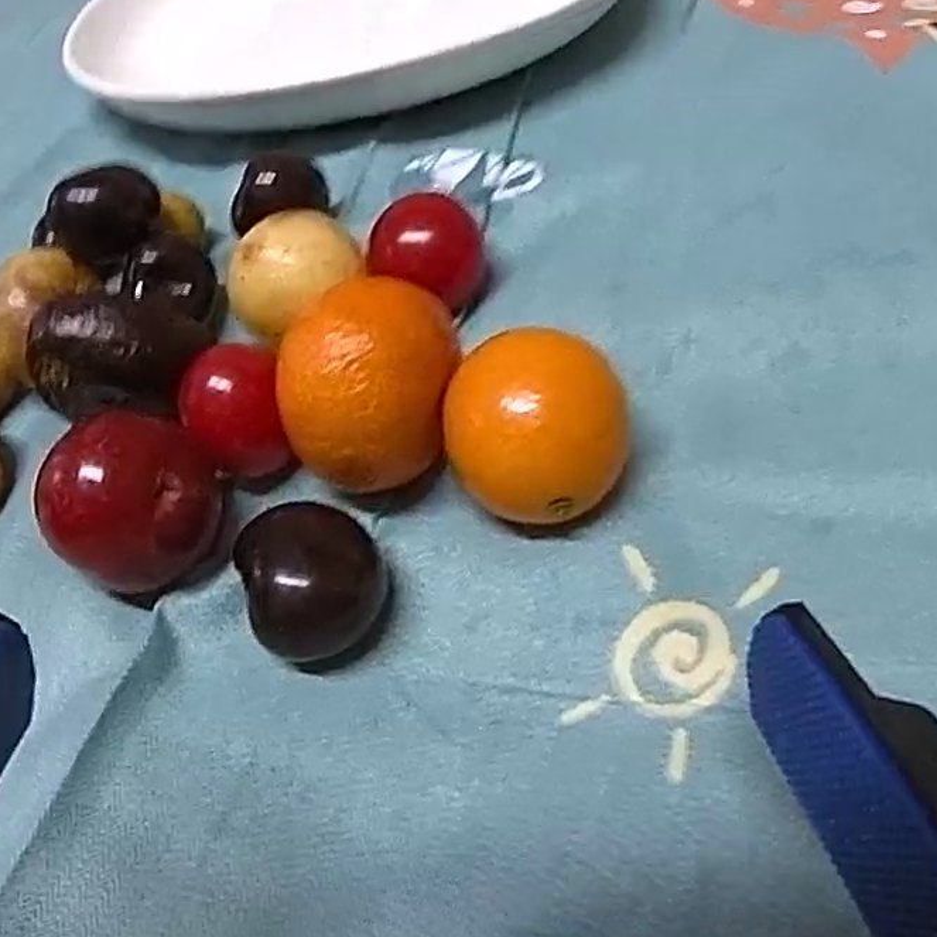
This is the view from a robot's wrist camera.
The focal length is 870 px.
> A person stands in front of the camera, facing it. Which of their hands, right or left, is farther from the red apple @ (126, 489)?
left
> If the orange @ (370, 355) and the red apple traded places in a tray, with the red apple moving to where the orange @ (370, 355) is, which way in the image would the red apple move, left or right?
right
